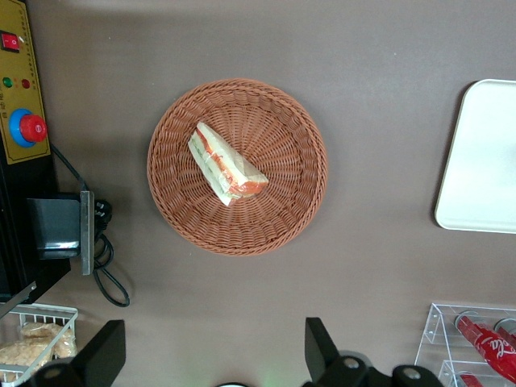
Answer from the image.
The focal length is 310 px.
> If the sandwich @ (226,165) is dragged toward the red button @ (33,128), which side of the sandwich @ (226,165) leads, right or left?
a: left b: right
a
> After a horizontal mirror of the image, is the red button @ (33,128) found to the left or right of the sandwich @ (226,165)?
a: right b: left
a
